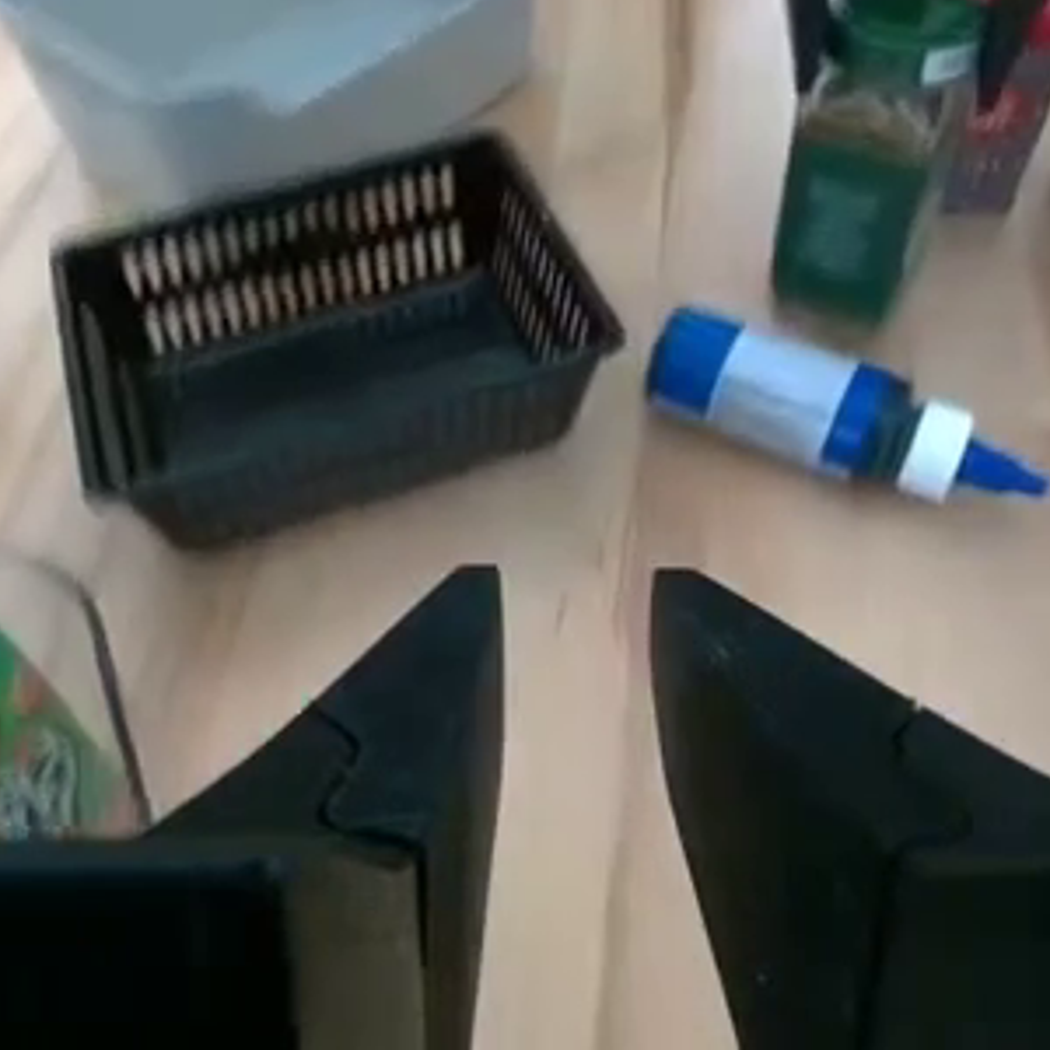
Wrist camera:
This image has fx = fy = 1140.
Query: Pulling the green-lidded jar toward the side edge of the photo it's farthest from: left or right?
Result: left
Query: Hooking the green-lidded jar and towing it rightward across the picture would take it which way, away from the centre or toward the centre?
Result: away from the centre
